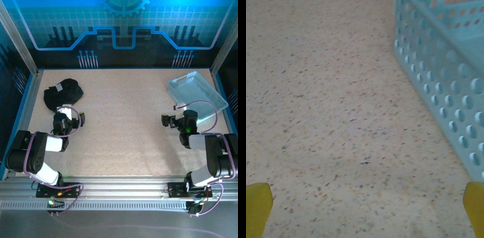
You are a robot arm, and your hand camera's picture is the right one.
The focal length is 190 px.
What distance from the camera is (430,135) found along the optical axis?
0.18 metres

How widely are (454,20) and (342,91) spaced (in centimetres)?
17.0

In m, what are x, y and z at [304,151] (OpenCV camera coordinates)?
(-0.053, 0.028, 0.170)

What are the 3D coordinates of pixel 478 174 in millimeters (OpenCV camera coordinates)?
(84, 41, 142)

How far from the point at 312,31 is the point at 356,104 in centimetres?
15.1

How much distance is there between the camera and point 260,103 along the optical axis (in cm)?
20.1

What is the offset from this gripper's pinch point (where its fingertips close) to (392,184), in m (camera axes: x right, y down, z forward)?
(0.020, 0.016, 0.061)

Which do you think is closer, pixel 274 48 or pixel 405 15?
pixel 405 15

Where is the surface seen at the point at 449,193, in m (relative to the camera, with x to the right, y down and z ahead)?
(0.066, 0.058, 0.149)

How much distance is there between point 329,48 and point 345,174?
171 mm

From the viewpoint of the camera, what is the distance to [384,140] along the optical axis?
17.7cm

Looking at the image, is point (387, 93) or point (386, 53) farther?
point (386, 53)

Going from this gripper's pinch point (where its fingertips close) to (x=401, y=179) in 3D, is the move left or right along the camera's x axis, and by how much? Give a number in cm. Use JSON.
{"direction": "right", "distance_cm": 2.8}

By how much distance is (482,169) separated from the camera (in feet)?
0.45

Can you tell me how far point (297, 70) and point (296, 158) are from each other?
0.372 ft

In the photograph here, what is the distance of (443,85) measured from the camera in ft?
0.51

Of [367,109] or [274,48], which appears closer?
[367,109]

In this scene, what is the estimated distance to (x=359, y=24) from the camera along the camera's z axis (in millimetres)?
291

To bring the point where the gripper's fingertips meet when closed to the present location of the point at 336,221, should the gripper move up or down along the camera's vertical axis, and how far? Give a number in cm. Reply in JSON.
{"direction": "down", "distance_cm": 3.8}

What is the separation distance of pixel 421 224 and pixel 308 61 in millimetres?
211

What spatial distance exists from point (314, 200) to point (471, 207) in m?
0.11

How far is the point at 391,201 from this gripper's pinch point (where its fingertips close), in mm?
63

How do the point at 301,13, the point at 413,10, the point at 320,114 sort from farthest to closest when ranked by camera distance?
1. the point at 301,13
2. the point at 320,114
3. the point at 413,10

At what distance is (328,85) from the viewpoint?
0.708 feet

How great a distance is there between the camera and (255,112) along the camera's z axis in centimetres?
19.4

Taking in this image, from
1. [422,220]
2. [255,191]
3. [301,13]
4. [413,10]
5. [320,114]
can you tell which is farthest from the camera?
[301,13]

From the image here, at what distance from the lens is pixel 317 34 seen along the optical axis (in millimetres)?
276
